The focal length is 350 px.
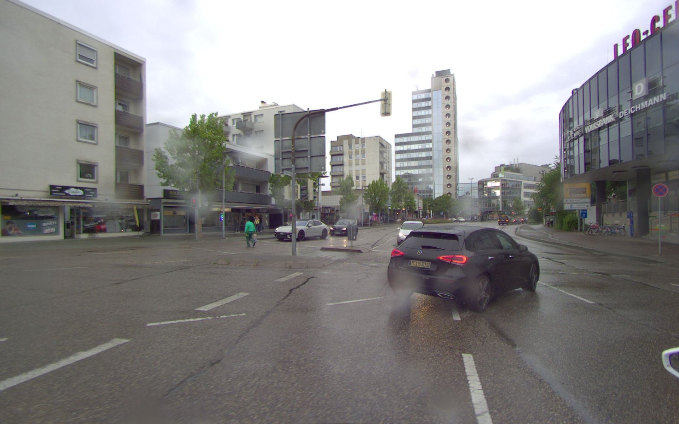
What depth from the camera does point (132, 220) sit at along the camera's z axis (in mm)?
28889

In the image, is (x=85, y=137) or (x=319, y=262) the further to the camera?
(x=85, y=137)

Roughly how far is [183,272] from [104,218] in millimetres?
22733

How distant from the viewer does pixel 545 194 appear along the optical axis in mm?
47639

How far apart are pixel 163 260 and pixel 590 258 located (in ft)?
137

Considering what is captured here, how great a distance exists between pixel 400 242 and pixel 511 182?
132 feet

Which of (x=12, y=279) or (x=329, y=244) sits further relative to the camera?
(x=329, y=244)

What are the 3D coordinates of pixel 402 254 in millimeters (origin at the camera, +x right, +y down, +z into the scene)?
(1006, 639, 5804)

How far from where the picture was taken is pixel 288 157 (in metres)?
14.4

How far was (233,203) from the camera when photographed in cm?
3491

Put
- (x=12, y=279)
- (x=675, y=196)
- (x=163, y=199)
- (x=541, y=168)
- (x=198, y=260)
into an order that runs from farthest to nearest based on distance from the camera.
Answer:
1. (x=541, y=168)
2. (x=163, y=199)
3. (x=675, y=196)
4. (x=198, y=260)
5. (x=12, y=279)

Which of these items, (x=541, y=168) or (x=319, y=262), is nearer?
(x=319, y=262)

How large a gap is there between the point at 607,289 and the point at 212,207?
1503 inches

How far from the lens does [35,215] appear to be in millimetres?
22475

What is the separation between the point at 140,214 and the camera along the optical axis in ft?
96.9

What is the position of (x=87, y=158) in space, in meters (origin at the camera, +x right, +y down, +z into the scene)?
(-18.53, -3.90, 25.33)

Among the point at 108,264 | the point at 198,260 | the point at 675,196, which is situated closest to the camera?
the point at 108,264

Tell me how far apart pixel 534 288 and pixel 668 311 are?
14.3 m

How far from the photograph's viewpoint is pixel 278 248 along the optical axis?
1548 centimetres

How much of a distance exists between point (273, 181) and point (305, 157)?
26.9 meters

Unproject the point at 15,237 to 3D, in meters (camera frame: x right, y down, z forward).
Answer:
(-18.82, 1.26, 20.05)

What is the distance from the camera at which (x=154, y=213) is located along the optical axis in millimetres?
29296

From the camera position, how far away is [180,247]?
15.0 m
